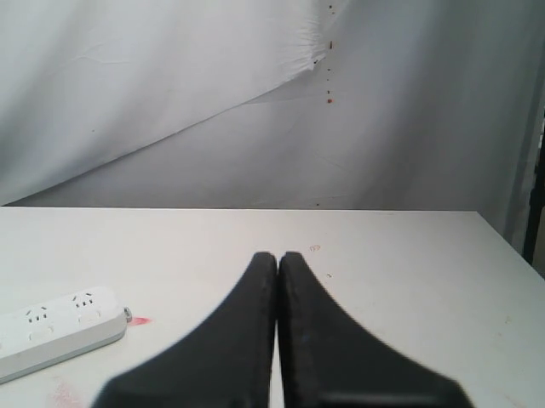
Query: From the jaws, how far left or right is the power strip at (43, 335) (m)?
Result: Left by 0.21 metres.
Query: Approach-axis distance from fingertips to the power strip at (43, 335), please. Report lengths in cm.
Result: 22 centimetres.
